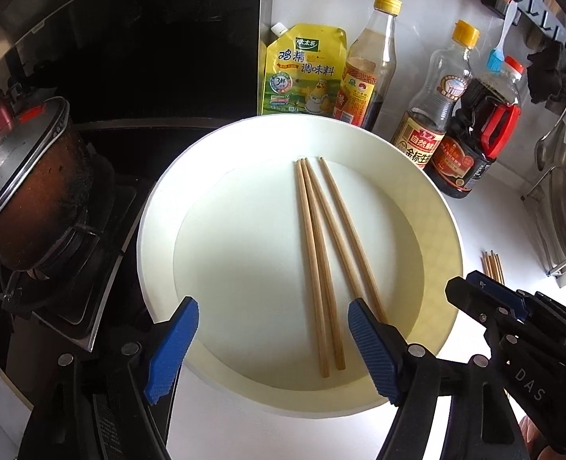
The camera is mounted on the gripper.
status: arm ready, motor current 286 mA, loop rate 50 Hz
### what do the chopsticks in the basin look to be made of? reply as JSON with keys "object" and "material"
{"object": "chopsticks", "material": "wood"}

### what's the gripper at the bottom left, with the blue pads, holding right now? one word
nothing

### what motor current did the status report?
286 mA

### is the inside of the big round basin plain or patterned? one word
plain

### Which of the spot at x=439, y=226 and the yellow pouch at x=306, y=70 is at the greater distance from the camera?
yellow pouch

